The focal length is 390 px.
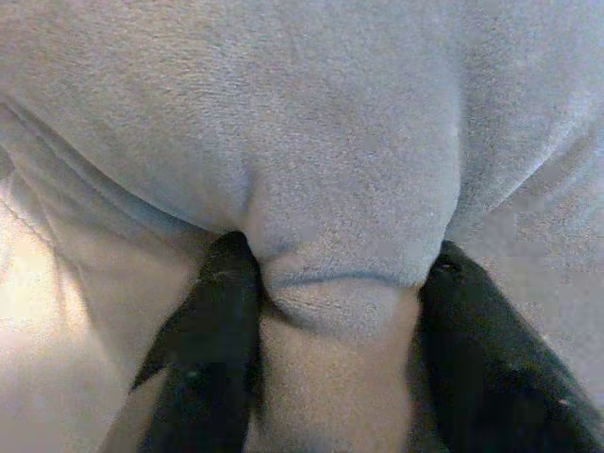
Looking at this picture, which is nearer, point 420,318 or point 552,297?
point 420,318

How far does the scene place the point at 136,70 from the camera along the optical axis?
0.200ft

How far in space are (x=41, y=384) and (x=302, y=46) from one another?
0.395 feet

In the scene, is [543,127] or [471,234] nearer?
[543,127]

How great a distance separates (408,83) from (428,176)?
0.016m

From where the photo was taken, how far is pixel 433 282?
0.076 meters

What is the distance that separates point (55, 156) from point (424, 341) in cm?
8.7

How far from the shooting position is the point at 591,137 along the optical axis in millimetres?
80

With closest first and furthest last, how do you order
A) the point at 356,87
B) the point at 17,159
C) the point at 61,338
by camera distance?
the point at 356,87 < the point at 17,159 < the point at 61,338

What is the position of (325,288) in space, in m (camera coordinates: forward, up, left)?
(0.072, -0.011, -0.004)

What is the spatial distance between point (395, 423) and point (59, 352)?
0.322 ft

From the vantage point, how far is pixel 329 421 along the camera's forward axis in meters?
0.072

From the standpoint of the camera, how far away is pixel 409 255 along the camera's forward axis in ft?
0.239

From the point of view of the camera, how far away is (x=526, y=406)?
0.057 m

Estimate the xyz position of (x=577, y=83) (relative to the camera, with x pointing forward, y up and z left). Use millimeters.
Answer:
(72, 27, -51)

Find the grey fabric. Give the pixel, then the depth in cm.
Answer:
(340,188), 6.8 cm

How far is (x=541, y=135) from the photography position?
0.076 metres

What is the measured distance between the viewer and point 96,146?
71 mm
